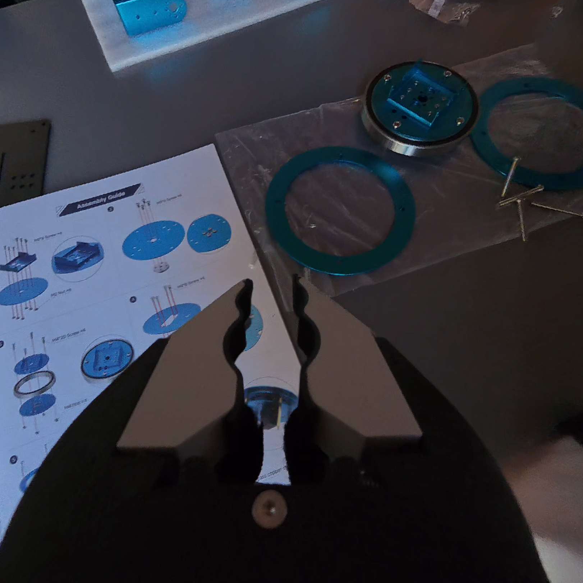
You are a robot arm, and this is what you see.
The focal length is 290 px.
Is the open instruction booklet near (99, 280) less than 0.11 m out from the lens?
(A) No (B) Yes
(A)
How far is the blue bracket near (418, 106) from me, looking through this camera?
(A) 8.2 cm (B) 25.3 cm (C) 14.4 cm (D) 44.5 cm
(B)
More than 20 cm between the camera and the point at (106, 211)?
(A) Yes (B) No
(A)
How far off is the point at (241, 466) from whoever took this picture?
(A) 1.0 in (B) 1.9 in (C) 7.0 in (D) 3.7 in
(C)
